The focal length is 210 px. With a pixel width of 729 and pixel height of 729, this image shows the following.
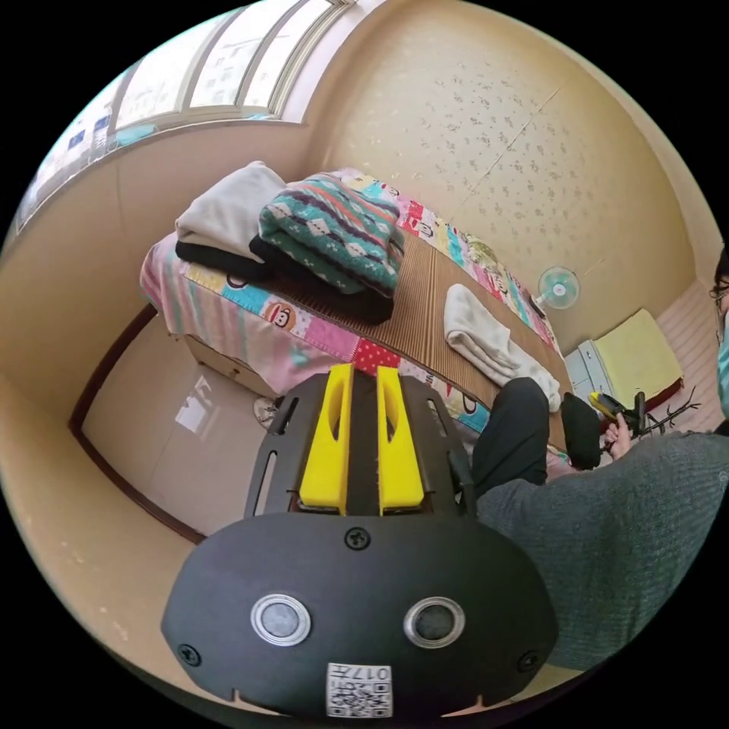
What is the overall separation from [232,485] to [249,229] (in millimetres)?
960

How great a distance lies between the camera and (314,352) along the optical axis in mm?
515

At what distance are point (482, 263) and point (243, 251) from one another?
1.57 meters

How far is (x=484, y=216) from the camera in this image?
1372 mm

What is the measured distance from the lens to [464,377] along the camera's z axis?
646 millimetres

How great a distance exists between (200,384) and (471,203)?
7.517ft

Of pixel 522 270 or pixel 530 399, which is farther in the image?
pixel 522 270

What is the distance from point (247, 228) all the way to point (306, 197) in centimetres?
15.2

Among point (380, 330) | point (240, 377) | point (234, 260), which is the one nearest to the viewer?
point (234, 260)

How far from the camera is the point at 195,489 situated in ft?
2.15

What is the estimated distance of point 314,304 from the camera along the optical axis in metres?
0.53

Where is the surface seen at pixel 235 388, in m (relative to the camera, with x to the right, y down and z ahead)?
(-0.659, 0.086, 0.926)

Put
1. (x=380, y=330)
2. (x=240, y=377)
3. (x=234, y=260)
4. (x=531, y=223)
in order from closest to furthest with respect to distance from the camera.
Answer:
(x=234, y=260) < (x=380, y=330) < (x=240, y=377) < (x=531, y=223)

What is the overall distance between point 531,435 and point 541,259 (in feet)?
6.46

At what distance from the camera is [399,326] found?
61.9cm

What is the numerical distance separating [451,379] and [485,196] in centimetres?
174.3

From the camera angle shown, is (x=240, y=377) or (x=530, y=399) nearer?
(x=530, y=399)

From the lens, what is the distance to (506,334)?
2.684 ft

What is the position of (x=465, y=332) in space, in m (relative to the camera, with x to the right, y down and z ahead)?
(0.309, -0.122, 0.637)

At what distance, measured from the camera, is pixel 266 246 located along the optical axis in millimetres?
372

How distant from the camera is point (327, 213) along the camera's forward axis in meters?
0.35

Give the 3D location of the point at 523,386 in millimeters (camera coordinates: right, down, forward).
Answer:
(500, 51, 580)

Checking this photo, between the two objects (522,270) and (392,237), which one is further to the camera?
(522,270)
